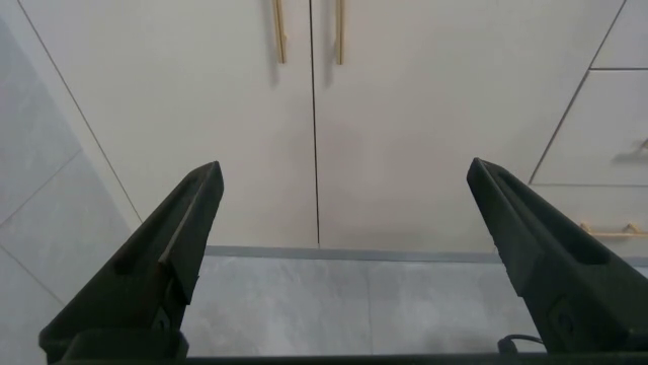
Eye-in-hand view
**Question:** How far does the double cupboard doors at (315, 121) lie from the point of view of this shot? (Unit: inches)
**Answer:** 21.0

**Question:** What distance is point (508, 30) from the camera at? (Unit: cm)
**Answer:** 43.2

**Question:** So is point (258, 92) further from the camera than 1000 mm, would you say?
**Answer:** No.

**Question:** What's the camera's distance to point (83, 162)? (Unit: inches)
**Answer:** 23.3

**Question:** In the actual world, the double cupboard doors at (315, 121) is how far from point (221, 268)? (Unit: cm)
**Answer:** 50.8

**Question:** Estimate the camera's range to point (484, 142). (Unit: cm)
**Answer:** 55.0

